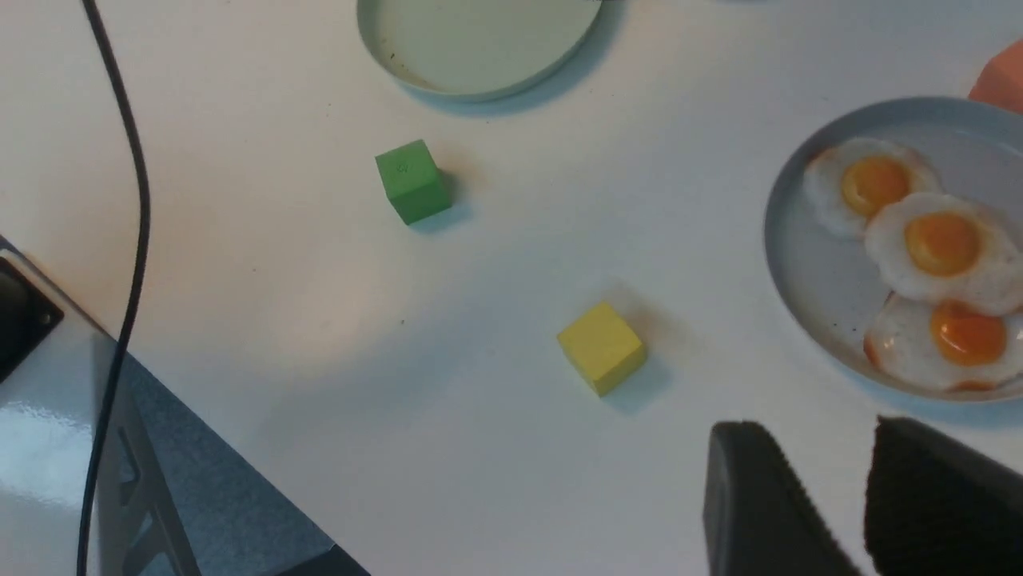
In a mirror-image copy of the picture, is the green block at column 410, row 174 farther right than the yellow block at column 605, row 350?
A. yes B. no
=> A.
Which of the yellow block at column 605, row 350 or the green block at column 410, row 174 does not have the other one to its right, from the camera's view?
A. the yellow block B. the green block
=> A.
